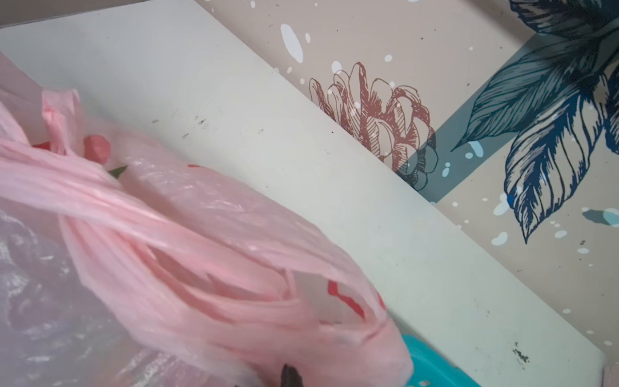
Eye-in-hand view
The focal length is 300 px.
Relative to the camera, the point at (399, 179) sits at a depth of 0.556 metres.
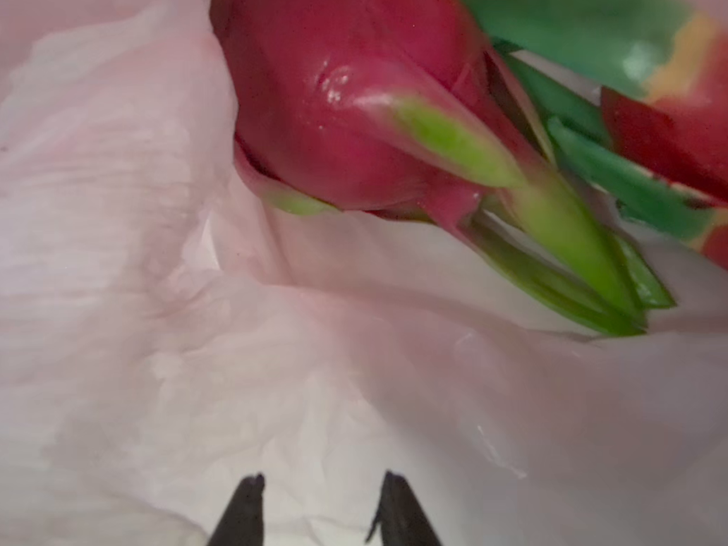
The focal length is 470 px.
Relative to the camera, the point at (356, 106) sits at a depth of 0.114 metres.
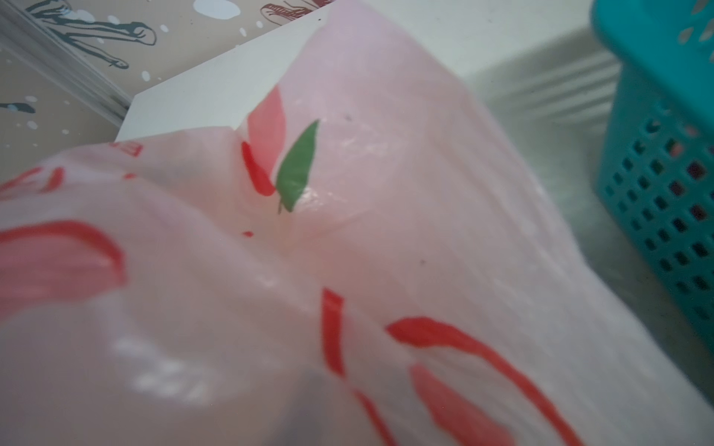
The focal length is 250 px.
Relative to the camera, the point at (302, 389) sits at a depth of 0.103 metres.
